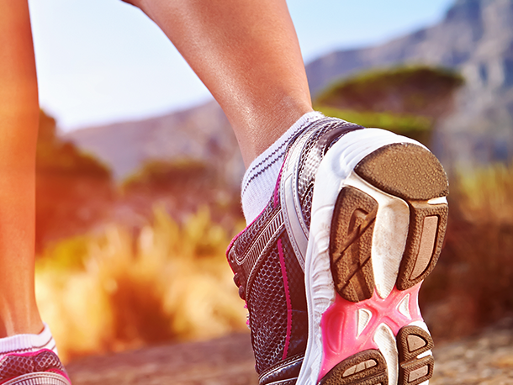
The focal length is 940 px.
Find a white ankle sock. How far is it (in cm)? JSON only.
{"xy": [268, 170], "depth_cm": 65.5}
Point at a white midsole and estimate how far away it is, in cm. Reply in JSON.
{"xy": [321, 270], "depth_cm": 59.8}
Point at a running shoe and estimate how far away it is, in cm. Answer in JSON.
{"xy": [341, 297], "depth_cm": 59.7}
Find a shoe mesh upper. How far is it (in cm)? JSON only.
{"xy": [274, 287], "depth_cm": 64.5}
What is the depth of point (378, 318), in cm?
61.0
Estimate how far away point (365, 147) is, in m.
0.586
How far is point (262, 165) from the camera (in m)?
0.663
